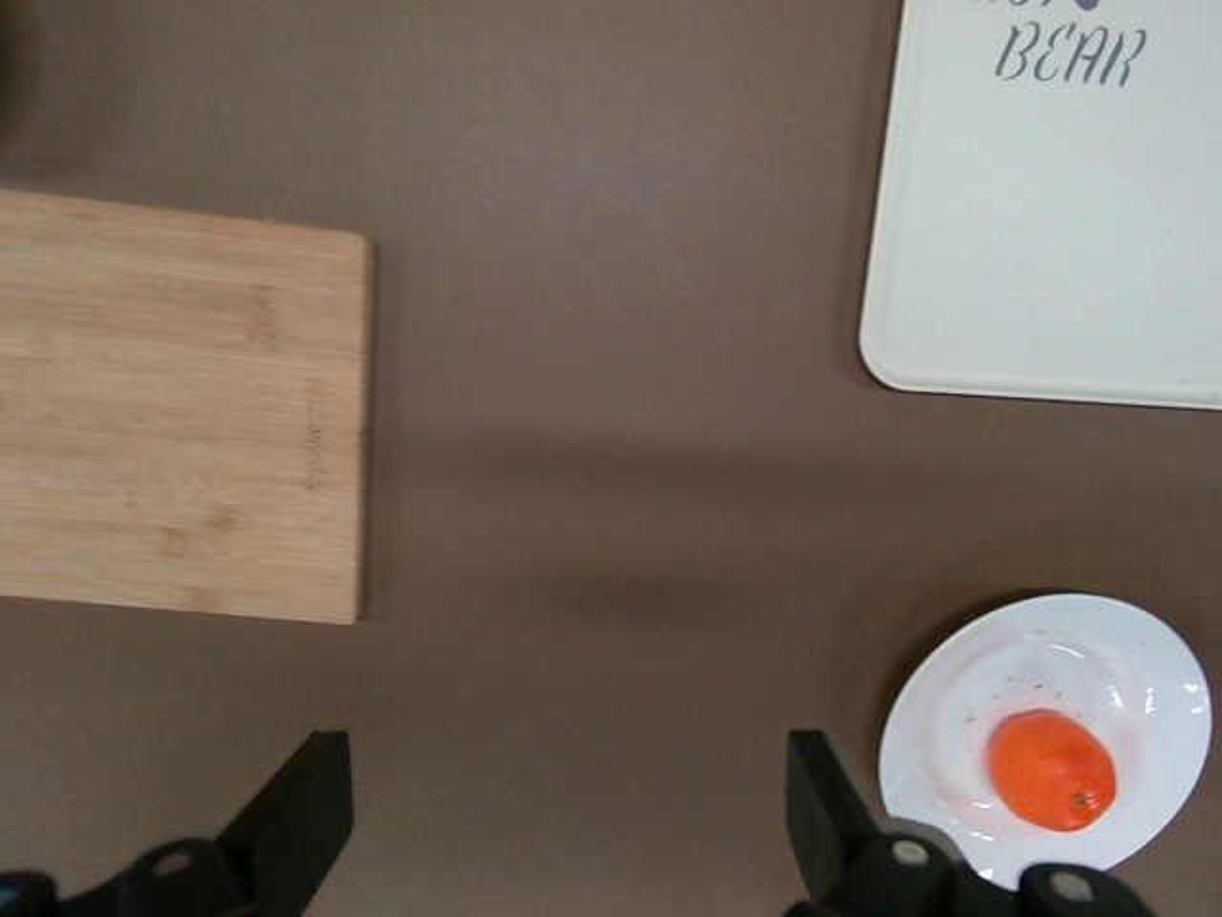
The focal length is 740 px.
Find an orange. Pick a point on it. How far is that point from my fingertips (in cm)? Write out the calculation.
Where the fingertips would meet: pixel (570, 746), depth ≈ 16.4 cm
Orange: pixel (1051, 770), depth ≈ 46.5 cm
Ahead = object depth - fingertip depth = 46.5 - 16.4 = 30.1 cm
Right of the fingertips ≈ 28.6 cm
Down from the fingertips ≈ 13.1 cm
Total distance = sqrt(ahead^2 + right^2 + down^2) = sqrt(30.1^2 + 28.6^2 + 13.1^2) = 43.5 cm
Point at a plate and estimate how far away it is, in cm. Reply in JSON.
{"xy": [1117, 660], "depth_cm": 49.3}
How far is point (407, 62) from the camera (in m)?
0.403
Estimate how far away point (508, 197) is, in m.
0.422
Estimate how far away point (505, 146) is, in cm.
41.6
